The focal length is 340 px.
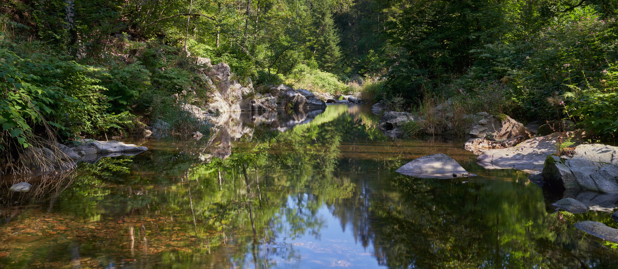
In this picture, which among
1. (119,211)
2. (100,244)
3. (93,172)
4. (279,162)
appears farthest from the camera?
(279,162)

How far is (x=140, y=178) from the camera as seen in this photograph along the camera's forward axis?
16.8 ft

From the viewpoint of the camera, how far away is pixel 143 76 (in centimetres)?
874

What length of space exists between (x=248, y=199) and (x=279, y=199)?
15.7 inches

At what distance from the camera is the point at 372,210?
3912 mm

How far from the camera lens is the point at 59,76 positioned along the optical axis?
20.5 ft

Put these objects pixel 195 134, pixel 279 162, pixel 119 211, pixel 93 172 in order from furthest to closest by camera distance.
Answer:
1. pixel 195 134
2. pixel 279 162
3. pixel 93 172
4. pixel 119 211

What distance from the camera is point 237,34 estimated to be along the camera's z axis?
20703 millimetres

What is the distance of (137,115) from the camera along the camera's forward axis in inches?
393

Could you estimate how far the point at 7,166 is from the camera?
210 inches

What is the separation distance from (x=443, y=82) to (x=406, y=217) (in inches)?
494

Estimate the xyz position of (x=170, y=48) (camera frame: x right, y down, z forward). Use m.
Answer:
(-5.43, -3.36, 13.48)

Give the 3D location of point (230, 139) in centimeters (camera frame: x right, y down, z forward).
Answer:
(-220, 14, 959)

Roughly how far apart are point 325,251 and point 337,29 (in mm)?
48903

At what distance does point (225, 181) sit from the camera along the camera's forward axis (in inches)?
206

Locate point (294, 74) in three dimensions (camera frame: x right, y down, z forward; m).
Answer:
(-1.15, -4.83, 27.91)

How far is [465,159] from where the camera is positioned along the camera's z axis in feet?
22.1

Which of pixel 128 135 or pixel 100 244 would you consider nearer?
pixel 100 244

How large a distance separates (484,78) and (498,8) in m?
3.99

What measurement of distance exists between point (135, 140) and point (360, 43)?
1650 inches

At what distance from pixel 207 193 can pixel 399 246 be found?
8.63 feet

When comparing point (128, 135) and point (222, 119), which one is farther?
point (222, 119)

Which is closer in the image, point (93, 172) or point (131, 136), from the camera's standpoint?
point (93, 172)
